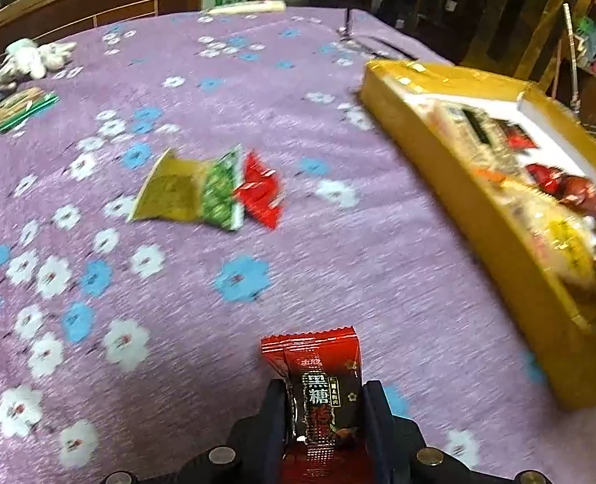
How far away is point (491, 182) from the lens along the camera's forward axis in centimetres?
22.8

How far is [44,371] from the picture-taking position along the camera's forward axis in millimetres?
118

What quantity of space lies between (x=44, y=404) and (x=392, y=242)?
19.7 cm

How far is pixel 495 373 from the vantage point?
142 millimetres

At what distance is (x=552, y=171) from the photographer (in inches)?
9.46

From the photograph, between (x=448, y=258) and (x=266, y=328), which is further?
(x=448, y=258)

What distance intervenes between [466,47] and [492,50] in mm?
212

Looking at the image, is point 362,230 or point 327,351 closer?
point 327,351

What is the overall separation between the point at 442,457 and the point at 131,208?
0.199 metres

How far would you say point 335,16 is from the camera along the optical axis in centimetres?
54.2

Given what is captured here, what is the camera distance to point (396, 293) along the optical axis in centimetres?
16.9

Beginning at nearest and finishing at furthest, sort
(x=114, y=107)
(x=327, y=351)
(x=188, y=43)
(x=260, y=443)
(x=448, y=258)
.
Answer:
(x=260, y=443)
(x=327, y=351)
(x=448, y=258)
(x=114, y=107)
(x=188, y=43)

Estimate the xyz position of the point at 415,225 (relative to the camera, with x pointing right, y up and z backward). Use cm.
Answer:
(7.1, 1.2, -20.3)

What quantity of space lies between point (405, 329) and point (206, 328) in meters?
0.093

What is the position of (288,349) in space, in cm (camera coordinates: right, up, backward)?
(-0.4, -3.8, -11.9)

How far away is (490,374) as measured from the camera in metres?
0.142

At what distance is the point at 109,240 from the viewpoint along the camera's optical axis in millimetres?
175

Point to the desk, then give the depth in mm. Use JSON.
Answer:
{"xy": [384, 259], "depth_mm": 183}
